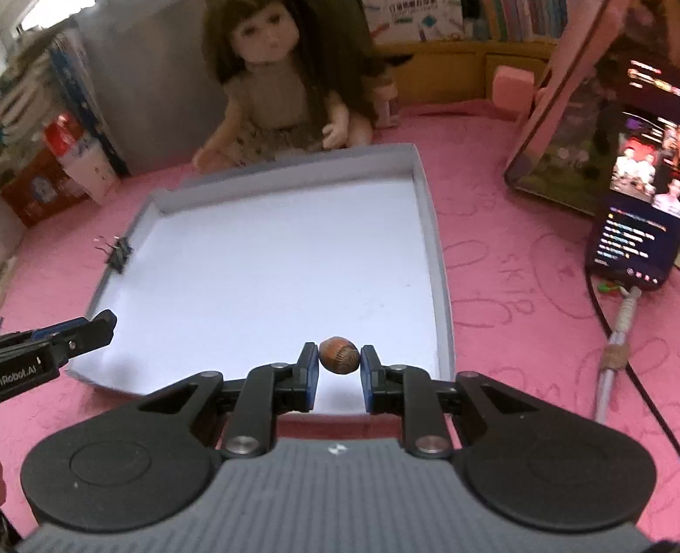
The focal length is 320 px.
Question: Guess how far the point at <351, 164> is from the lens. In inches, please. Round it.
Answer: 11 inches

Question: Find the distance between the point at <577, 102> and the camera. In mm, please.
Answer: 164 millimeters

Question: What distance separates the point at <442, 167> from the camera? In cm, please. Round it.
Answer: 30 centimeters

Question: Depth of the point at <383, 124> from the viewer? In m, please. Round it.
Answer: 0.35 meters

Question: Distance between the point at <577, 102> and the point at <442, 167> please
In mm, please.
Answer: 154 millimeters

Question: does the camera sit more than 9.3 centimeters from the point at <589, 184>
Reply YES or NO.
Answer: YES

